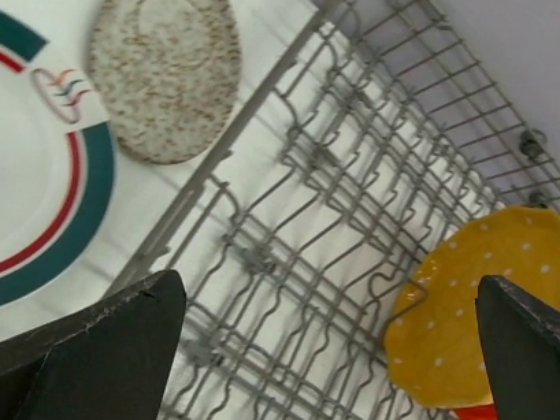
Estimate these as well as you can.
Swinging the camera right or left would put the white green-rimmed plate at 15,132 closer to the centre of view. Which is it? Left.
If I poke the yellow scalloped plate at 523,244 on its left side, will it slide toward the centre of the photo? No.
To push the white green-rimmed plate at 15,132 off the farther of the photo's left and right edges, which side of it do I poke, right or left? Left.
